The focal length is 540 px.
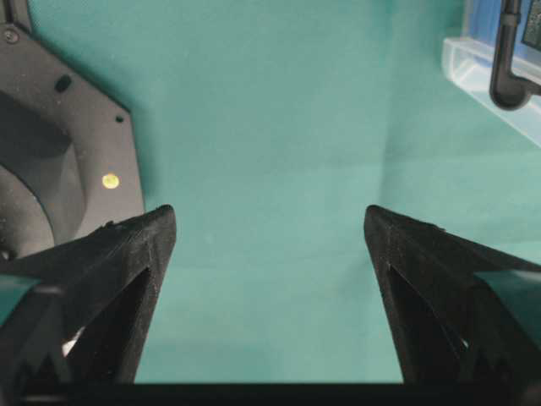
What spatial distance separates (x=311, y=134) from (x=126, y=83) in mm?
132

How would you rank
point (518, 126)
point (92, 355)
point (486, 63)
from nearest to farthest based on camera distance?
point (92, 355)
point (518, 126)
point (486, 63)

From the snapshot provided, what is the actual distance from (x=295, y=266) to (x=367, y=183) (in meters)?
0.090

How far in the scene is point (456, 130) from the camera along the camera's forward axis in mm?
397

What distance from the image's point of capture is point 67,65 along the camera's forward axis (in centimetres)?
33.1

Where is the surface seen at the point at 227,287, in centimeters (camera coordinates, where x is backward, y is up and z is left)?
(-44.2, -7.2, 2.8)

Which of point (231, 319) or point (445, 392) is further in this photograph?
point (231, 319)

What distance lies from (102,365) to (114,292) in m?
0.020

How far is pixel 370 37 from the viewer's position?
14.06 inches

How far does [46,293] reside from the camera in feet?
0.325

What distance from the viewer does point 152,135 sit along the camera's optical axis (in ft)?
1.225

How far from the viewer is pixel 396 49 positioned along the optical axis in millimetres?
363

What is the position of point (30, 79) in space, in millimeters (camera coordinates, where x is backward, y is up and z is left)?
(-345, 77, 149)

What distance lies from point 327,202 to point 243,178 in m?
0.069

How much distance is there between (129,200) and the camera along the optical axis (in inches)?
15.19

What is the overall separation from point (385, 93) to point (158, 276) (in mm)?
270

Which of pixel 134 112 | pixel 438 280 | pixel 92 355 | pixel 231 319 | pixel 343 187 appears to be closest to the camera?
pixel 438 280

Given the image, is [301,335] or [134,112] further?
[301,335]

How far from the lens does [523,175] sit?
421mm

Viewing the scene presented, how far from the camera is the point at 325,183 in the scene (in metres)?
0.406

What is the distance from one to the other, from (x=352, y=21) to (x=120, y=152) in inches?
7.01

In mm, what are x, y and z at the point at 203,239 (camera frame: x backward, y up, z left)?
(-418, -32, 45)

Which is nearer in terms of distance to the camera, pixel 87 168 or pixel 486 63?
pixel 486 63
